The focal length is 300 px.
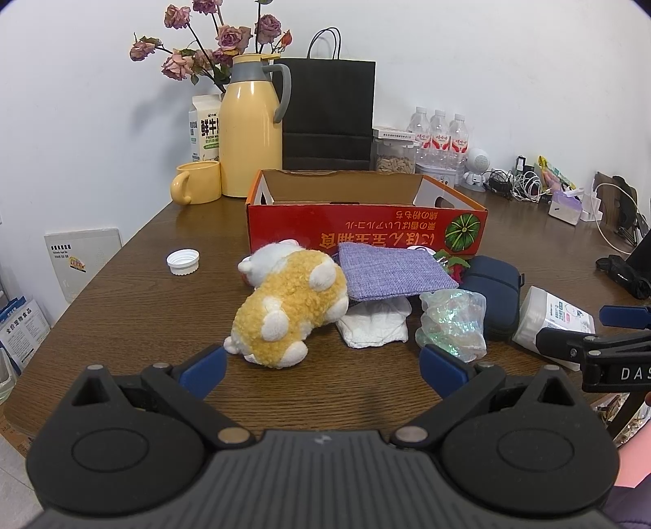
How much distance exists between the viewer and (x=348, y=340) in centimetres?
24.5

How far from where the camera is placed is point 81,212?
0.82 metres

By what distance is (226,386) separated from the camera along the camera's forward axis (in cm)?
20.4

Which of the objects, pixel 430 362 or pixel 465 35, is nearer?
pixel 430 362

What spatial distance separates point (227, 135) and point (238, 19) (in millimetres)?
423

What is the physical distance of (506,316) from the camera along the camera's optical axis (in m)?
0.24

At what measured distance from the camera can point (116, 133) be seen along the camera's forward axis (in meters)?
0.71

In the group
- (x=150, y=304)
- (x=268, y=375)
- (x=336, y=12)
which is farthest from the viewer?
(x=336, y=12)

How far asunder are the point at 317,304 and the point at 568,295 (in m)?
0.36

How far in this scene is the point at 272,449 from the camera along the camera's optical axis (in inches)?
2.14

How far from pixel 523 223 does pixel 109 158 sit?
1.18m

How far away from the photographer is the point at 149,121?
0.71m

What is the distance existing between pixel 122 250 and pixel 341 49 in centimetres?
73.0

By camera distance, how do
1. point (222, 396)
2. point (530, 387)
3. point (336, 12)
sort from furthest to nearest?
point (336, 12), point (222, 396), point (530, 387)

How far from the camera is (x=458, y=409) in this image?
0.225 ft

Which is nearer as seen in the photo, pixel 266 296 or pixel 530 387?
pixel 530 387

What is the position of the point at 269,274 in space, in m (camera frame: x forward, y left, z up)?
(0.231, 0.041, -0.002)

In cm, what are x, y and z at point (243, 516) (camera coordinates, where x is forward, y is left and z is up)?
(3.6, 1.3, -4.0)

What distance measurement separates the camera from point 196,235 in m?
0.43

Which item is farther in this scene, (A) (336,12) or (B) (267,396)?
(A) (336,12)

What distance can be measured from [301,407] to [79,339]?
230 millimetres

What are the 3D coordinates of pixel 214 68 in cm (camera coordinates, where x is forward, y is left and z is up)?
(57.5, 26.2, 48.7)

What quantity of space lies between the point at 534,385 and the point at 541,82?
115.9 cm
